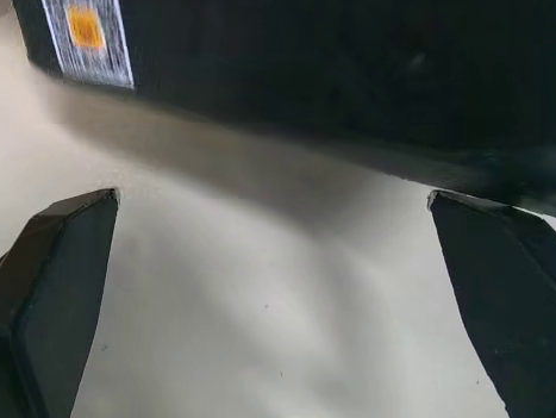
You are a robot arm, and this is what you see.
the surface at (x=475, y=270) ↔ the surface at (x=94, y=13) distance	10 centimetres.
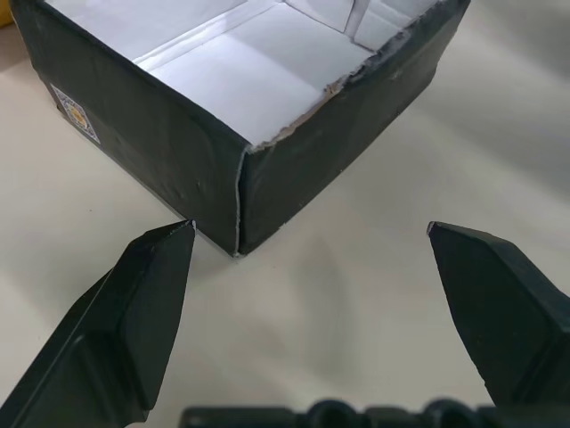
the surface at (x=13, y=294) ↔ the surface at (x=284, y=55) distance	20 centimetres.
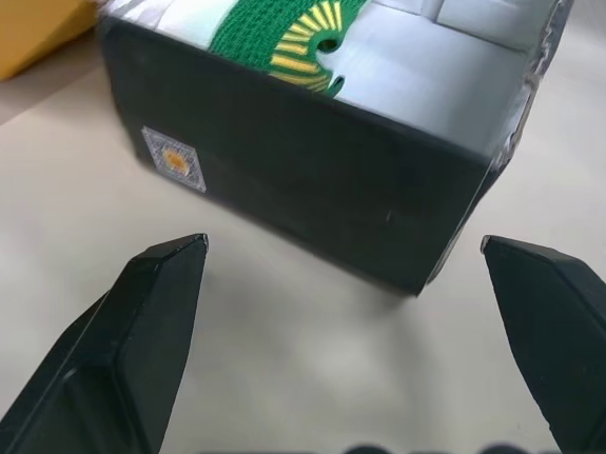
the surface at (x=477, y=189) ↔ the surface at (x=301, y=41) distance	8 centimetres.
